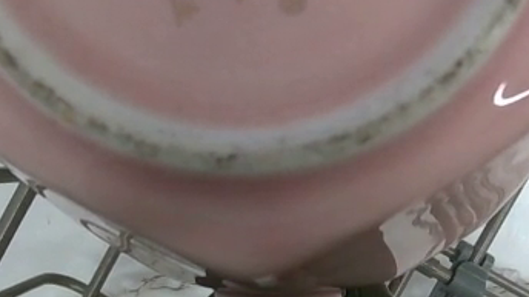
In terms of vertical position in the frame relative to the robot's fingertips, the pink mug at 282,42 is further up.
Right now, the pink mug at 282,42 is 9.2 centimeters from the gripper tips.
